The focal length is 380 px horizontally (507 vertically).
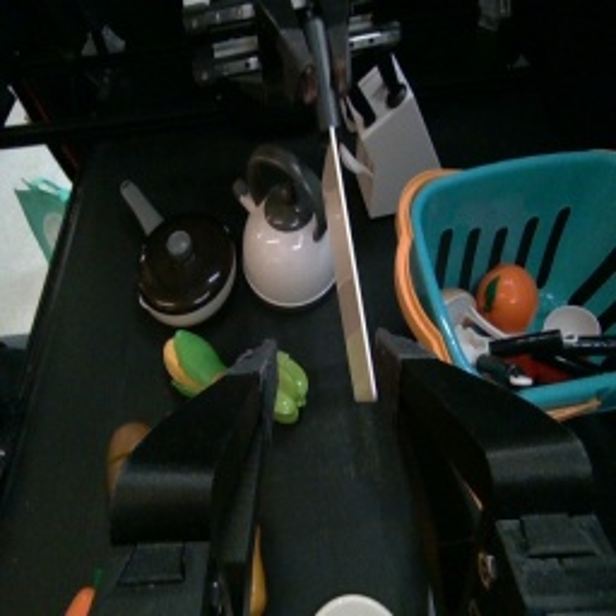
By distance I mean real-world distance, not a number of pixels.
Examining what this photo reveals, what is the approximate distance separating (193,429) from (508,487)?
0.218 feet

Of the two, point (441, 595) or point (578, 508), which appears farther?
point (441, 595)

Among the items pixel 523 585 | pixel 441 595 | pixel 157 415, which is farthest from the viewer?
pixel 157 415

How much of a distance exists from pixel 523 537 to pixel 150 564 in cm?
6.9

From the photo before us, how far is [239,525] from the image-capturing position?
0.105 meters

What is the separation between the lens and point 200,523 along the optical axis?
7.0 cm

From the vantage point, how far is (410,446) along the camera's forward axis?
11.8 centimetres

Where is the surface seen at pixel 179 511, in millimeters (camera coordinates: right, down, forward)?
(-24, 28, 70)

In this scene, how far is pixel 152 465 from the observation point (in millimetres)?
75

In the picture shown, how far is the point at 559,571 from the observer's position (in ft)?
0.214

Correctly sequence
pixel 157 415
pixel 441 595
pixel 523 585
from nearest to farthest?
pixel 523 585 < pixel 441 595 < pixel 157 415

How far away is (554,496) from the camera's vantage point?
0.234 ft

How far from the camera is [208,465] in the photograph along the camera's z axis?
7.5cm

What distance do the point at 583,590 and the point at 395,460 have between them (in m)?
0.322

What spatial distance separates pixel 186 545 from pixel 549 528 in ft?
0.224

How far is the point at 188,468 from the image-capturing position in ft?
0.245

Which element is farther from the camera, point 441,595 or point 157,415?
point 157,415

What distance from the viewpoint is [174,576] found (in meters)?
0.068

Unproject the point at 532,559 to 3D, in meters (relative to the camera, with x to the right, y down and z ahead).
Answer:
(0.040, 0.033, 0.067)

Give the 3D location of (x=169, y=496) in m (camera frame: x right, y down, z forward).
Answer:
(-0.026, 0.027, 0.071)

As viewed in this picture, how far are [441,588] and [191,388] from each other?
13.00 inches
